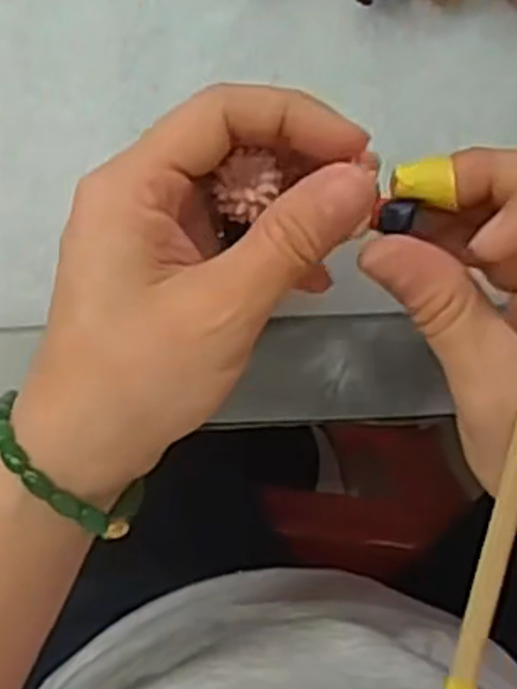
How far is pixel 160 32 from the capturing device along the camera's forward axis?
0.322 m

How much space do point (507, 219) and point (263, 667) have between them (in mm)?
192

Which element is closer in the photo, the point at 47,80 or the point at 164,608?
the point at 47,80

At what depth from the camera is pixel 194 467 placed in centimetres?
53.5

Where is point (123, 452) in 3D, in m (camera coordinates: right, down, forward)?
(-0.034, 0.027, 0.236)

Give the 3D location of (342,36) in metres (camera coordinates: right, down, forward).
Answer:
(0.028, -0.103, 0.324)

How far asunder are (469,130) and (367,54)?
1.66 inches

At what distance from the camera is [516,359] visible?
25.1cm

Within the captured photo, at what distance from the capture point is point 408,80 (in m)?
0.325

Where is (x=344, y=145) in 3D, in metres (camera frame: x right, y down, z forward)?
(0.022, -0.052, 0.252)

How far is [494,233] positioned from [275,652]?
191 millimetres

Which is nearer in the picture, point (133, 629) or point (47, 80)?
point (47, 80)

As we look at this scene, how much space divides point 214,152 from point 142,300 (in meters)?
0.044

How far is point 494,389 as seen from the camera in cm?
25.1

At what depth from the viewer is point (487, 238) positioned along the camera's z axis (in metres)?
0.239

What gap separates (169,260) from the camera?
0.245m

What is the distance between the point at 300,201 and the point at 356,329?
3.69 inches

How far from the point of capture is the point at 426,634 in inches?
16.53

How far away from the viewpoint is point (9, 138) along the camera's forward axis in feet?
1.052

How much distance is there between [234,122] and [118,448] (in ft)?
0.291
